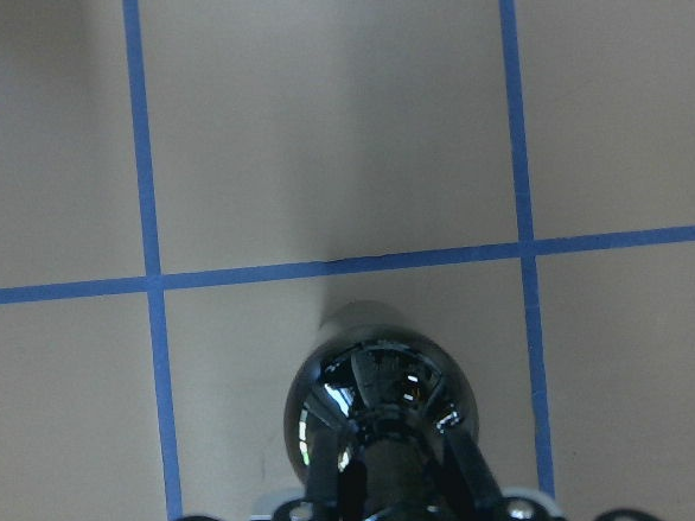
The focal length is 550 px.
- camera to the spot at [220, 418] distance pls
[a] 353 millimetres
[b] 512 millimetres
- a
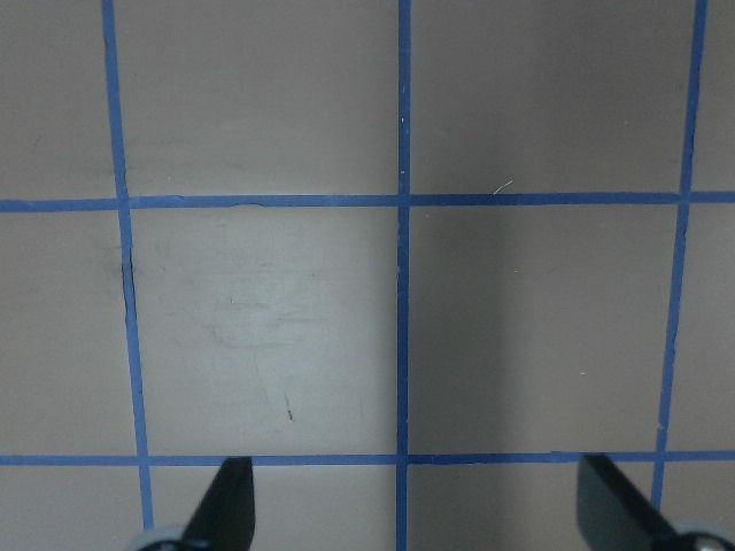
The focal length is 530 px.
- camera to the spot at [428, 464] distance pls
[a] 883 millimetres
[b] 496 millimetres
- b
